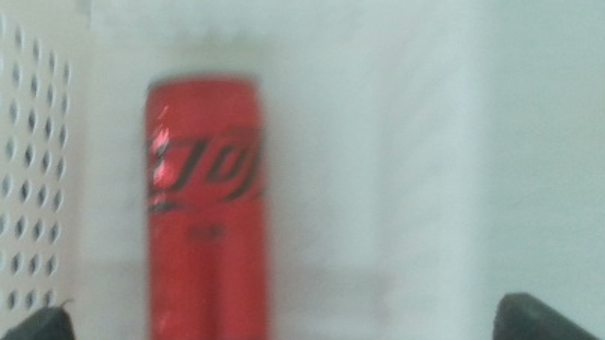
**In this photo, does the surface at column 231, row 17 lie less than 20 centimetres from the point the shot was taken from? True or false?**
False.

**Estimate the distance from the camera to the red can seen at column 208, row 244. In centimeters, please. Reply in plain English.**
The red can seen at column 208, row 244 appears at a camera distance of 26.3 centimetres.

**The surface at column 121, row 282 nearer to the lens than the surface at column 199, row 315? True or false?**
False.

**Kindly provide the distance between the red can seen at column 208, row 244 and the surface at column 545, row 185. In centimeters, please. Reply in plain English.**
As the crow flies, the red can seen at column 208, row 244 to the surface at column 545, row 185 is 17.6 centimetres.

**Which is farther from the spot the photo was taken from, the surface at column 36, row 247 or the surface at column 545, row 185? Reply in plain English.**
Of the surface at column 36, row 247 and the surface at column 545, row 185, the more distant from the viewpoint is the surface at column 545, row 185.

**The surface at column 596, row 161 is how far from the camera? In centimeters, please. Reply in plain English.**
Relative to the camera, the surface at column 596, row 161 sits at a depth of 34.5 centimetres.

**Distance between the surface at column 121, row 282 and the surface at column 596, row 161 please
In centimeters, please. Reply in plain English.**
The 3D distance between the surface at column 121, row 282 and the surface at column 596, row 161 comes to 23.7 centimetres.

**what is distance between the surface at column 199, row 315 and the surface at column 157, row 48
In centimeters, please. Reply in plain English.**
Between the surface at column 199, row 315 and the surface at column 157, row 48, the distance is 12.9 centimetres.

